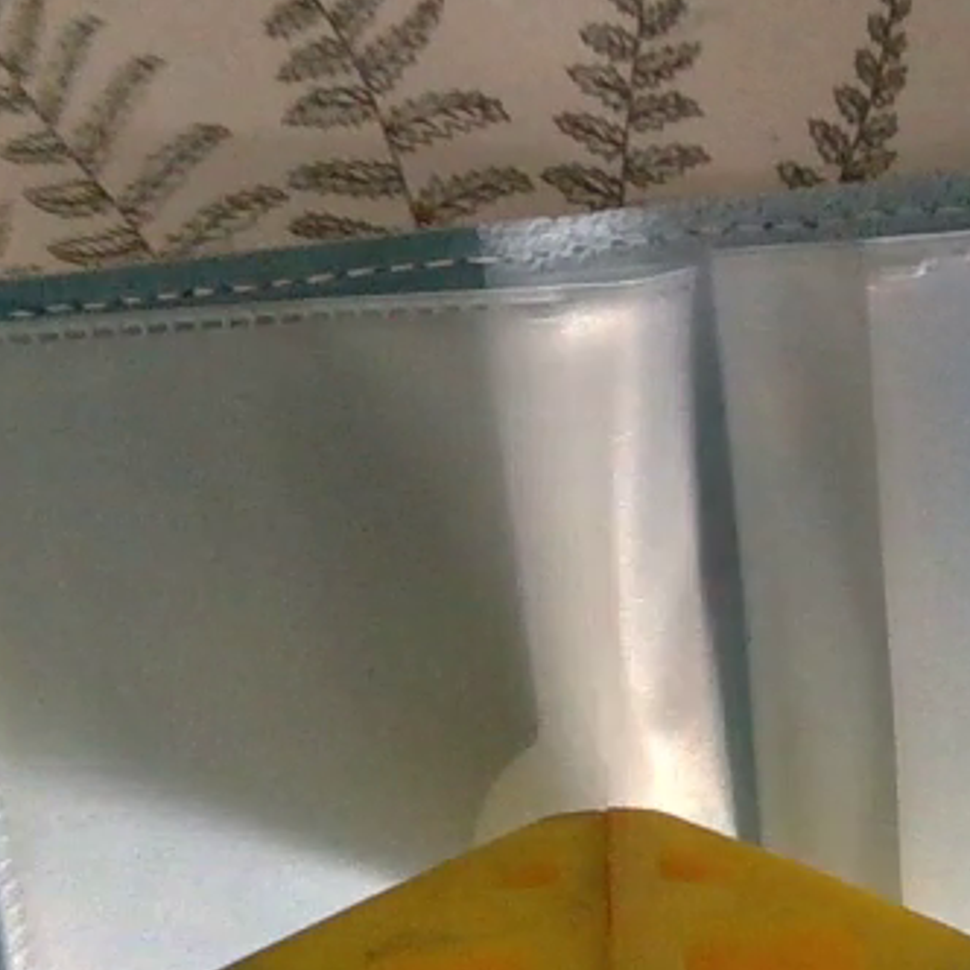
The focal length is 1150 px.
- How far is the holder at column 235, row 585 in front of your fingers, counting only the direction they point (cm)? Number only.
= 2.1
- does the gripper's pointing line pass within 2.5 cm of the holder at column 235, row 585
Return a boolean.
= false
